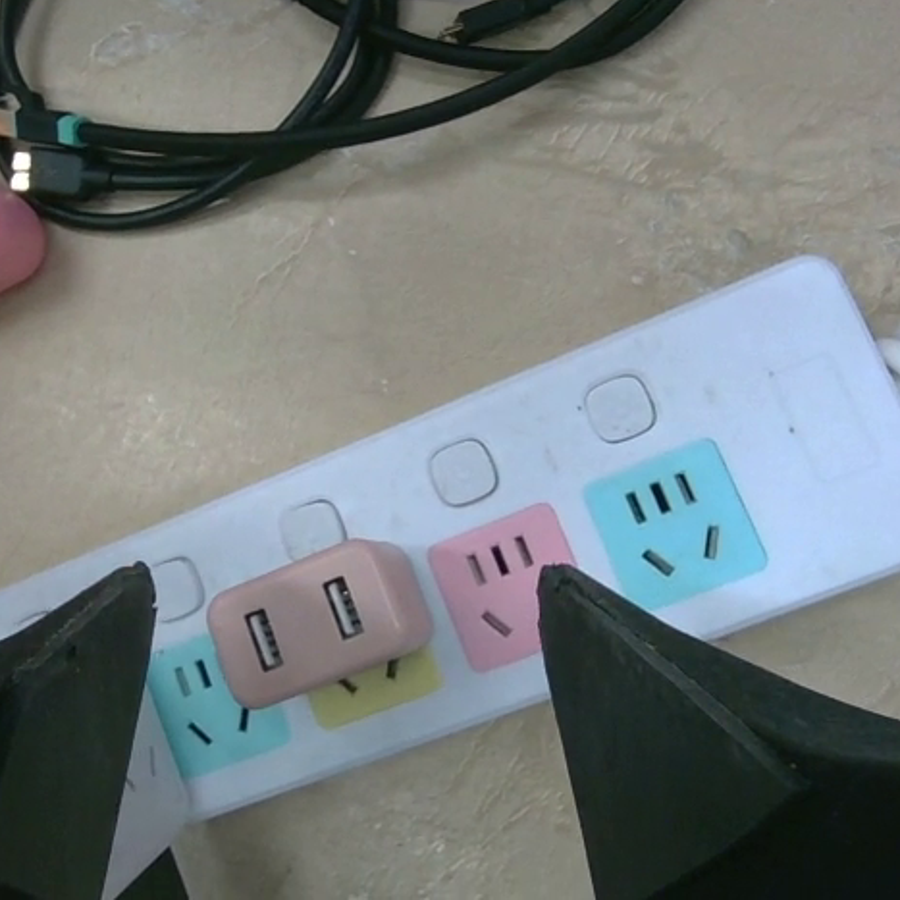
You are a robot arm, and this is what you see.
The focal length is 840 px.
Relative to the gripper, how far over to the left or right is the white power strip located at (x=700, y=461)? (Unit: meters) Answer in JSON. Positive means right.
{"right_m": 0.085}

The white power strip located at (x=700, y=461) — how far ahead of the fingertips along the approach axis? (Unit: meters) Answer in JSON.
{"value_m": 0.053}

